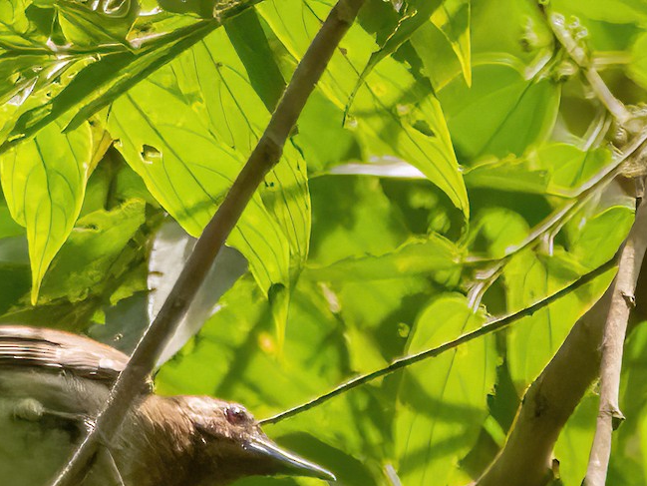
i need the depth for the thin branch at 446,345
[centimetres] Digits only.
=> 55.9
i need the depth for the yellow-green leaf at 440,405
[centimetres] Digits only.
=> 59.3
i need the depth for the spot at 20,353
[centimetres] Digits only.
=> 67.2
